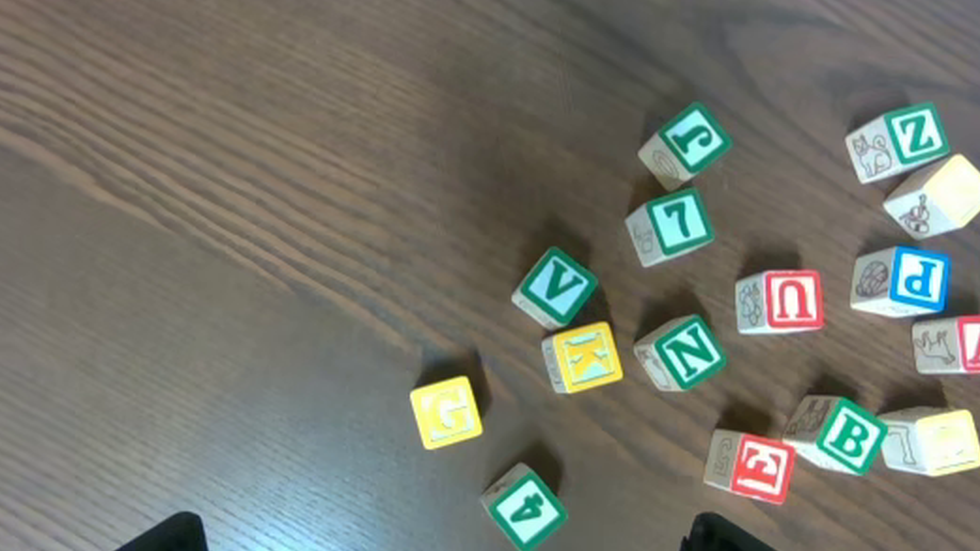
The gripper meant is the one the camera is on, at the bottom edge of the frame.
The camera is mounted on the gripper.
The straight-line distance between the gripper tips and the yellow-faced cube @ (442, 405) is 20.7 centimeters.
The horizontal offset in the image from the tool tip to the small green-lettered wooden cube @ (525, 510) is 4.2 centimeters right.
In the gripper's forward direction, the gap from the tips to the small green-lettered wooden cube @ (525, 510) measures 16.0 centimeters.
